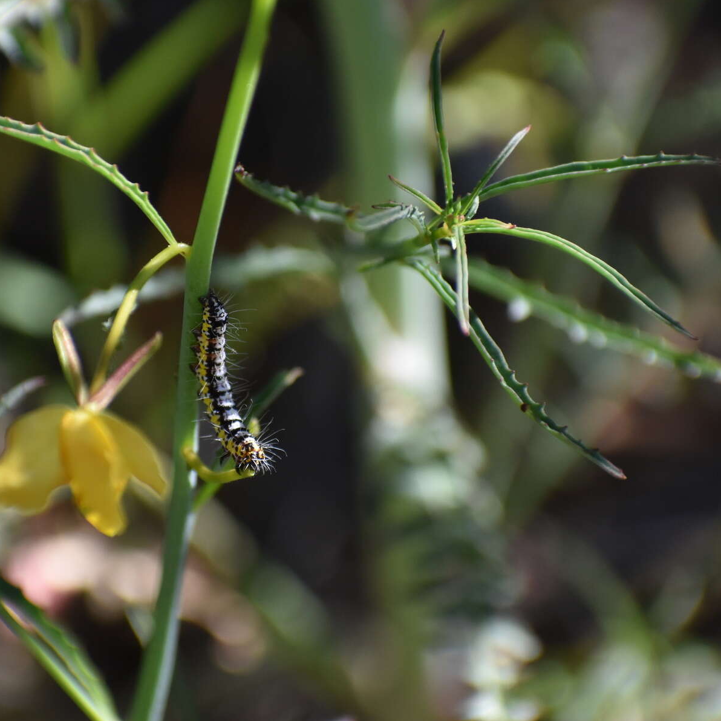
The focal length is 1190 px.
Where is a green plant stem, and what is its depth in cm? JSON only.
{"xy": [28, 637], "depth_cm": 12.9}
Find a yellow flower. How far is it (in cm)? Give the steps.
Pixel: (76, 449)
Edge pixels: (26, 510), (158, 335)
Span in the image = √((158 − 26)² + (510 − 335)²) = 219 px
True span ≈ 2.3 cm
Distance = focal length × true span / span in the image = 1190 × 2.3 / 219 = 12.5 cm
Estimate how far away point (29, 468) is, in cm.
12.3
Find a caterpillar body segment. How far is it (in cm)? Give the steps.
Pixel: (224, 391)
Edge pixels: (199, 299), (247, 471)
Span in the image = √((247 − 199)² + (471 − 299)²) = 179 px
True span ≈ 2.1 cm
Distance = focal length × true span / span in the image = 1190 × 2.1 / 179 = 14.0 cm
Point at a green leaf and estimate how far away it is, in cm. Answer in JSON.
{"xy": [26, 135], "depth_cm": 11.2}
